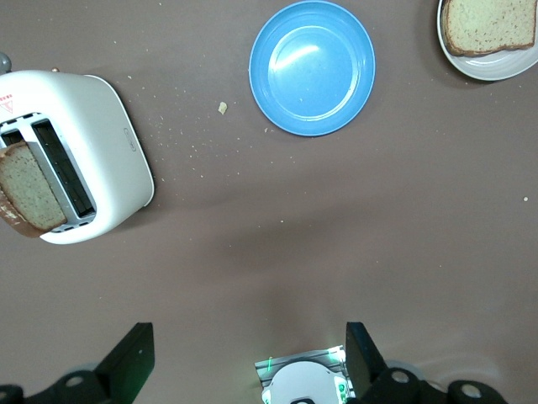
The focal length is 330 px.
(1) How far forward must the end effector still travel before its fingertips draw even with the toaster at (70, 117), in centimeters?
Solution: About 24.6 cm.
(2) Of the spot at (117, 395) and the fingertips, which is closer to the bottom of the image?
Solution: The spot at (117, 395).
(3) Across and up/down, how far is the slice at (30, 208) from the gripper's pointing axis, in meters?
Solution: 0.272 m left, 0.040 m up.
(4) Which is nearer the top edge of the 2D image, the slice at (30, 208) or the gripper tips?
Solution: The slice at (30, 208).
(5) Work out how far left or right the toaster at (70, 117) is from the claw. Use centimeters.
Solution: 23.8 cm left.
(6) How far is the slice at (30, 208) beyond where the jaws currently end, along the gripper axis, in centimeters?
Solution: About 21.7 cm.
